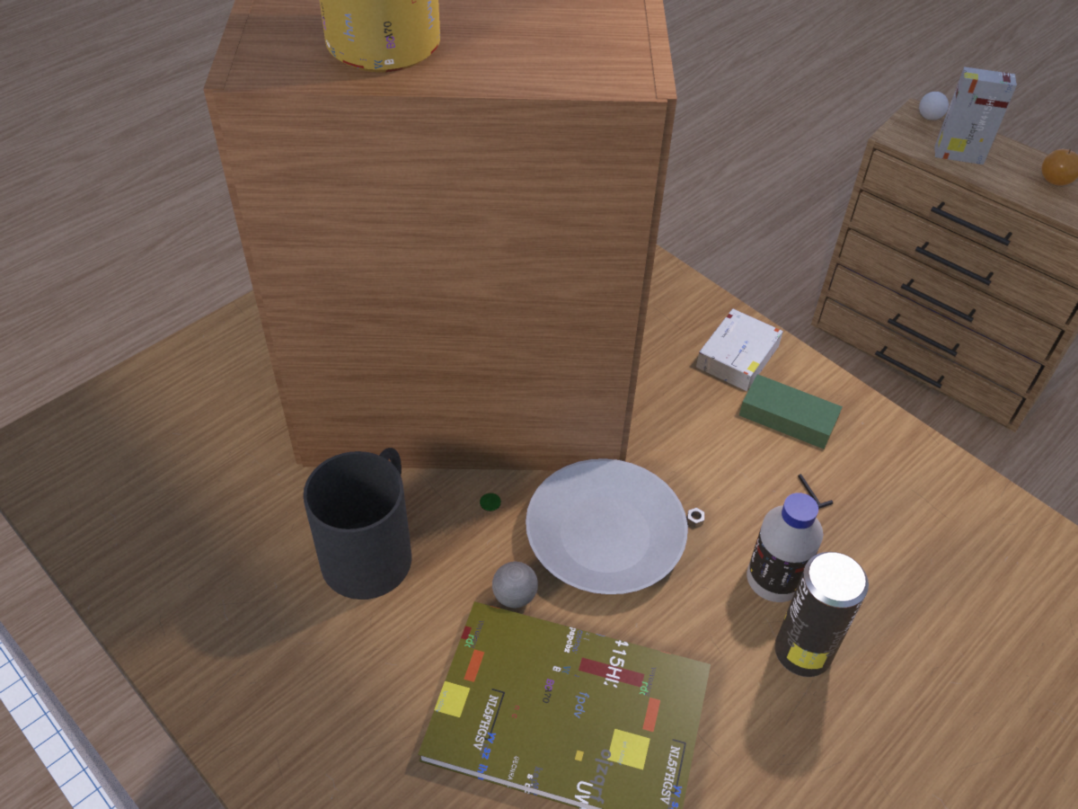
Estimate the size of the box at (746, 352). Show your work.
Actual size ~ 6.8 cm
Edges: (711, 336), (767, 362)
Apparent size = sqrt((767 - 711)**2 + (362 - 336)**2) = 62 px
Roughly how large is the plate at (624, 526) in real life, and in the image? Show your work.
Actual size ~ 15.7 cm
Edges: (526, 526), (686, 526)
Apparent size = 686 - 526 = 160 px
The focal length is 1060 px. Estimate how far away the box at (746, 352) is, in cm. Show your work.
Distance = focal length * actual size / apparent size = 1060 * 6.8 / 62 = 116.3 cm
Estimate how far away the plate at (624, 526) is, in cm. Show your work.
Distance = focal length * actual size / apparent size = 1060 * 15.7 / 160 = 104.0 cm
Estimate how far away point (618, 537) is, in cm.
105.0
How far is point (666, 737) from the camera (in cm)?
90.6
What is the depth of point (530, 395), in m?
1.014
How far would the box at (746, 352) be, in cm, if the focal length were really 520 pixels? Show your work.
Distance = focal length * actual size / apparent size = 520 * 6.8 / 62 = 57.0 cm
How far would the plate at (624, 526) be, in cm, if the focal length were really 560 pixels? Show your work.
Distance = focal length * actual size / apparent size = 560 * 15.7 / 160 = 55.0 cm
